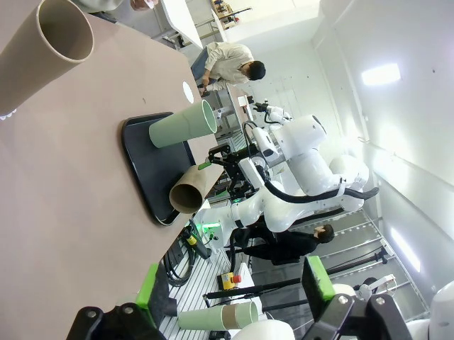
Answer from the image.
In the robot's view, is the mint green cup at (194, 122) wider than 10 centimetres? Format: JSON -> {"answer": false}
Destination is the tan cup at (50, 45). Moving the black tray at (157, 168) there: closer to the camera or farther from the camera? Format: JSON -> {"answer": "closer"}
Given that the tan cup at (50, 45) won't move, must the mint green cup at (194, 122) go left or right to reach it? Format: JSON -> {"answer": "left"}
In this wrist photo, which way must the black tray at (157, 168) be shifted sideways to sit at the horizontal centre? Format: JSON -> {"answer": "right"}
